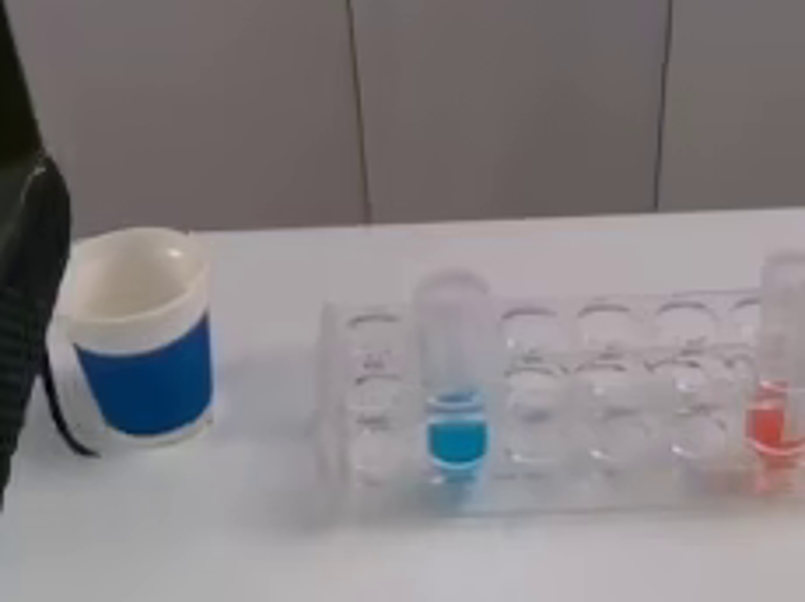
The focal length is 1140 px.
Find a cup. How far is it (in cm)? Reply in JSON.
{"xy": [138, 278], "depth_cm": 56.7}
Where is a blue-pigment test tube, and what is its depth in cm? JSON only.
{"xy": [456, 327], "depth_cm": 48.8}
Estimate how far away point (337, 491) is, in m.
0.539
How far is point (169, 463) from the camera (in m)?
0.572
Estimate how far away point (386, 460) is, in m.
0.524
